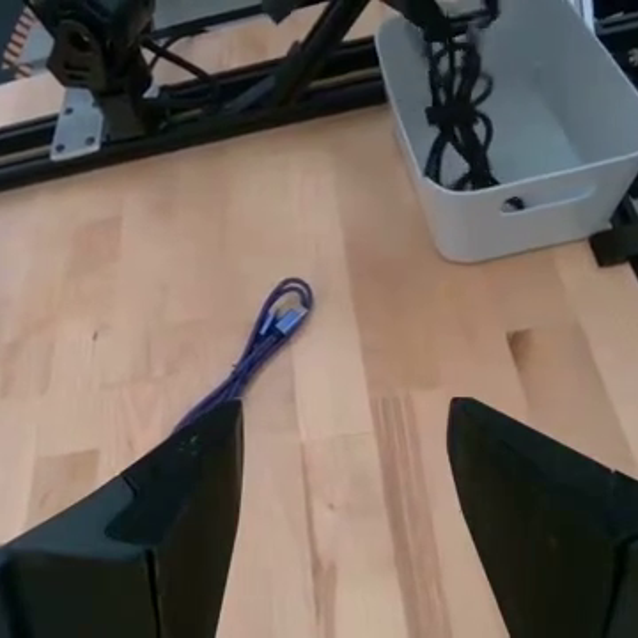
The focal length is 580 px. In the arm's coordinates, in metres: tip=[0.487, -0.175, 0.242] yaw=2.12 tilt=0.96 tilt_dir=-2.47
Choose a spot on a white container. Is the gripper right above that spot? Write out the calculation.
White container: pixel (576, 123)
Spot straight below the gripper: (398, 612)
Error right in the image ~ 0.163 m
Error up in the image ~ 0.313 m
Image right, in the arm's axes = (cos(yaw), sin(yaw)) = (cos(2.12), sin(2.12)) = (-0.522, 0.853)
Image up, in the arm's axes = (-sin(yaw), cos(yaw)) = (-0.853, -0.522)
Move = error right * image right + error up * image up = 0.163 * (-0.522, 0.853) + 0.313 * (-0.853, -0.522) = (-0.352, -0.024) m
Target = tip + move = (0.487, -0.175) + (-0.352, -0.024) = (0.135, -0.199) m
Length of the move = sqrt((-0.352)**2 + (-0.024)**2) = 0.353 m
Lined up (within 0.02 m)? 0.353 >= 0.02, so no
